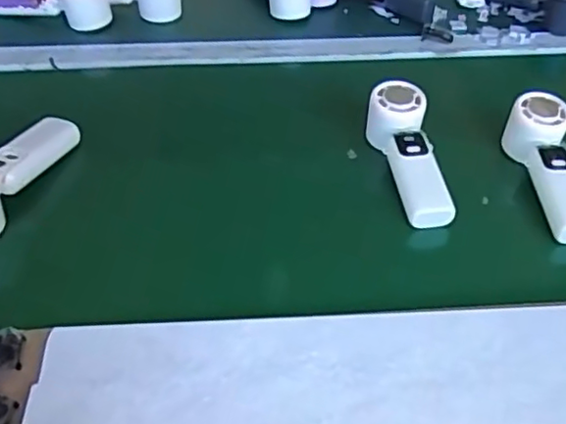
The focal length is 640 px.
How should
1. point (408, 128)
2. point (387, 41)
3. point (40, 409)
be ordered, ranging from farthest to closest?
point (387, 41)
point (408, 128)
point (40, 409)

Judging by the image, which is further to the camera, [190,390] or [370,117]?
[370,117]

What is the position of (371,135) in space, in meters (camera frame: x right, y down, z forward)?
(0.091, -0.079, 0.651)

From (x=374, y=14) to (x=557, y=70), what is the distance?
0.28 m

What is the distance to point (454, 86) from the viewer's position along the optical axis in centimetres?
93.6

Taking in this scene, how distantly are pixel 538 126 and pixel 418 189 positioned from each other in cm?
14.3

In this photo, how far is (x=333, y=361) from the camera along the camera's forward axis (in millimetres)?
451

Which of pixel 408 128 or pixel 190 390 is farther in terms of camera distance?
pixel 408 128

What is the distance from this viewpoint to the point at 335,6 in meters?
0.88

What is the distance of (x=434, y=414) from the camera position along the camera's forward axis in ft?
1.40

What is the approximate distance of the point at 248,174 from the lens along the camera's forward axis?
2.443ft

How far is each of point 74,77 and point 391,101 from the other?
0.44 m

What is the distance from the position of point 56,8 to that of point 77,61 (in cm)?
9.2

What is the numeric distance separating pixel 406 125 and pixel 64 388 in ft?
1.27

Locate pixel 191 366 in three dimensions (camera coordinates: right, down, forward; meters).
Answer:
(-0.064, 0.108, 0.449)

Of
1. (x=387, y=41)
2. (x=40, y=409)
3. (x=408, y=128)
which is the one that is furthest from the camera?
(x=387, y=41)

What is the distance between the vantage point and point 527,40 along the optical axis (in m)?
0.82

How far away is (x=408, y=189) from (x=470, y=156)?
414 millimetres

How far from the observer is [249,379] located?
44.3 centimetres

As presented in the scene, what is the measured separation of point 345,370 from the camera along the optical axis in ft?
1.47

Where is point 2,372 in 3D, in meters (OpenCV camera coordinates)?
(-0.196, 0.113, 0.455)

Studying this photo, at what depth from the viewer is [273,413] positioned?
1.400 ft

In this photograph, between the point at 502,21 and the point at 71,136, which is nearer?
the point at 71,136
